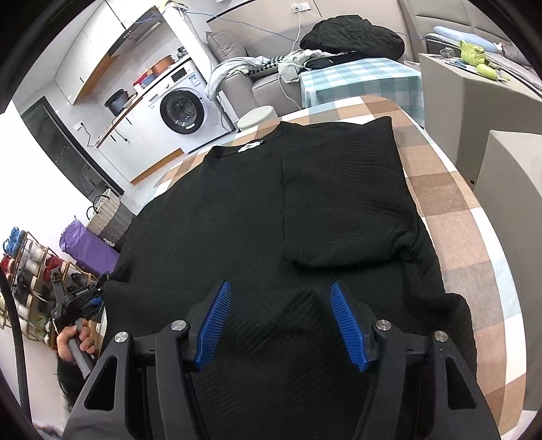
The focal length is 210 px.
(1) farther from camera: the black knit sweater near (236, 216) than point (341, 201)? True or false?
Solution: True.
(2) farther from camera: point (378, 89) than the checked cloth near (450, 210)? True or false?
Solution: True.
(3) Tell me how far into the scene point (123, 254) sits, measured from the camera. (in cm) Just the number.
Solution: 38.8
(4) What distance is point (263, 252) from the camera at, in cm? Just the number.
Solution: 24.4
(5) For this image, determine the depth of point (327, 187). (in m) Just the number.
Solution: 0.257
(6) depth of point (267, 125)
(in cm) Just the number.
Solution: 49.9
